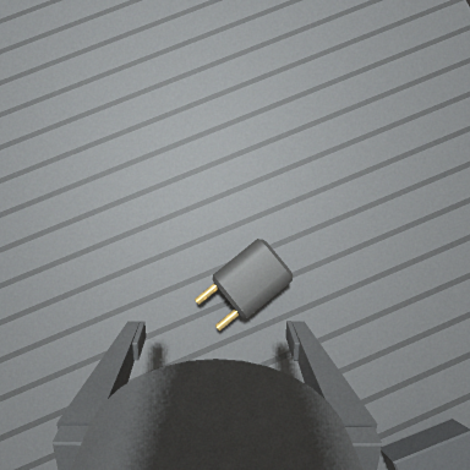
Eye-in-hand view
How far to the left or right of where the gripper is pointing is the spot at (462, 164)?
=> 15.6cm right
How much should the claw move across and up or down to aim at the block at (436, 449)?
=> 11.8cm right, 7.9cm down
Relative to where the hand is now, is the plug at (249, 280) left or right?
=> right
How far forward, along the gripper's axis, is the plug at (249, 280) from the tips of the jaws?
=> 4.2cm
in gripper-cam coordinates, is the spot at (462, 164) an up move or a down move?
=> up
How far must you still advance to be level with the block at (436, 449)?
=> 0.8cm
